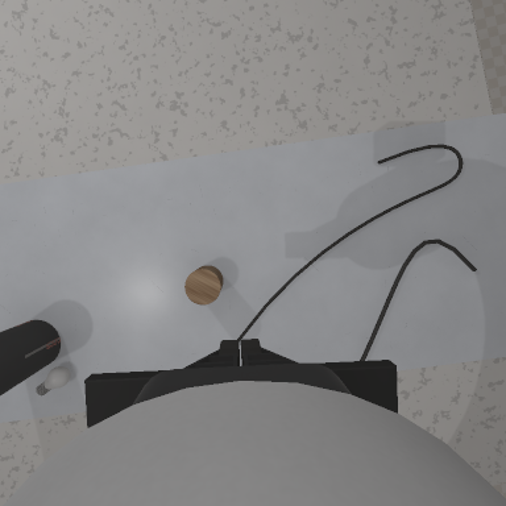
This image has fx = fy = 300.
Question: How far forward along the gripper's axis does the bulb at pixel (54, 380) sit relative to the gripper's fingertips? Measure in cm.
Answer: In the pointing direction, the distance still to close between the jaws and the bulb at pixel (54, 380) is 16.4 cm.

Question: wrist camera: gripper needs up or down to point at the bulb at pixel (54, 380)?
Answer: To aim directly at the bulb at pixel (54, 380), the end effector must shift, in its own camera frame, down.

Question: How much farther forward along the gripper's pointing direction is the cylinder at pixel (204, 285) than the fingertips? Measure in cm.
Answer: Moving straight along its axis, the tool tip reaches the level of the cylinder at pixel (204, 285) after 13.7 cm.

